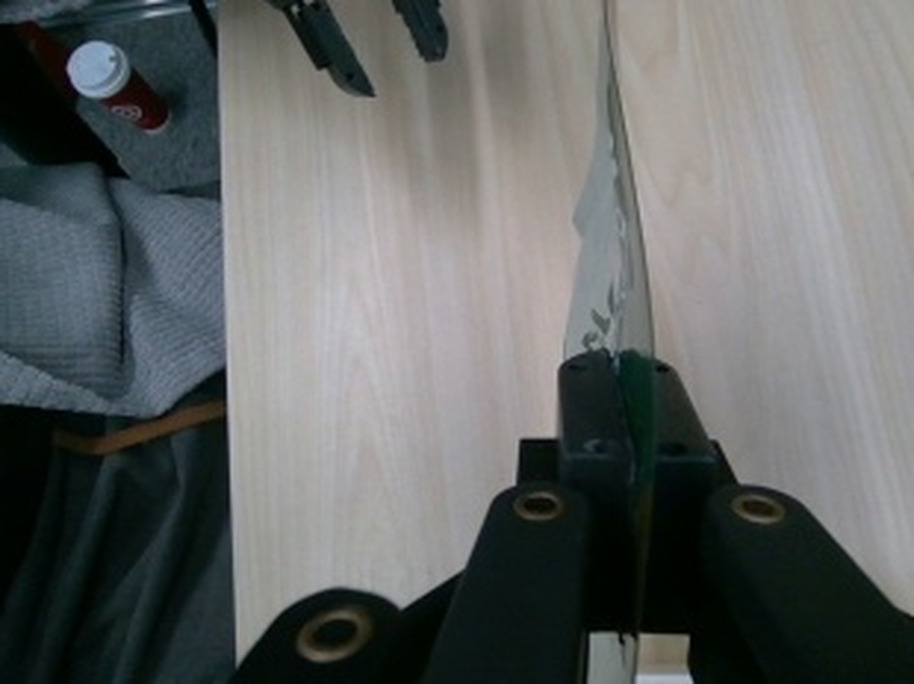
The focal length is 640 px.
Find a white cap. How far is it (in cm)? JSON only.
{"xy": [98, 66], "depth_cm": 98.4}
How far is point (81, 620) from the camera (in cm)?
38.2
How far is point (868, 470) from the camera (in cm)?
28.7
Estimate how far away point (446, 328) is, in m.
0.321
